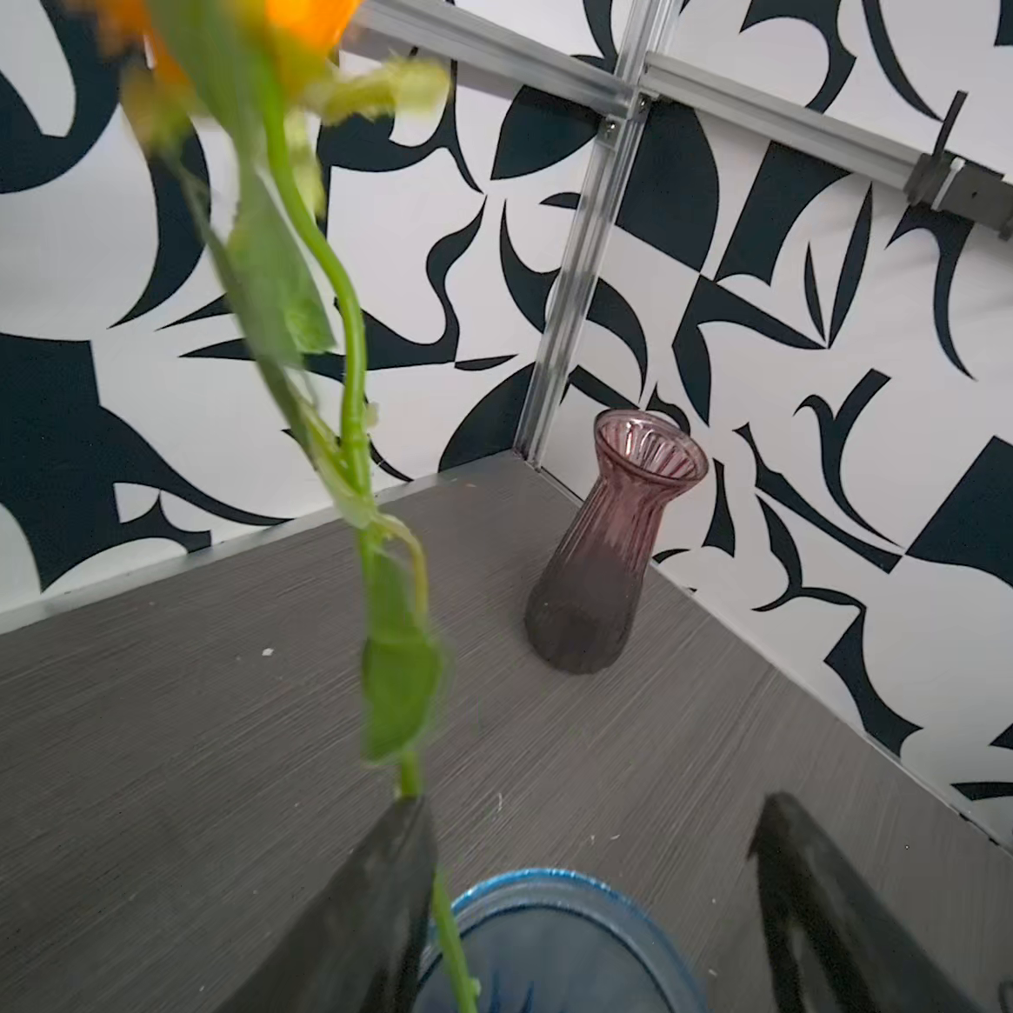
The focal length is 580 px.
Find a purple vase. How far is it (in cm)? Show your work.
Location: (583, 603)
Edges: (549, 662), (663, 419)
Apparent span = sqrt((663 - 549)^2 + (662 - 419)^2) = 268 px
True span: about 23.0 cm
Depth = focal length * true span / apparent span = 580 * 23.0 / 268 = 49.8 cm
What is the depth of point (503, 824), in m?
0.42
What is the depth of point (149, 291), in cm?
40.7
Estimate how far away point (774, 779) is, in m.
0.53
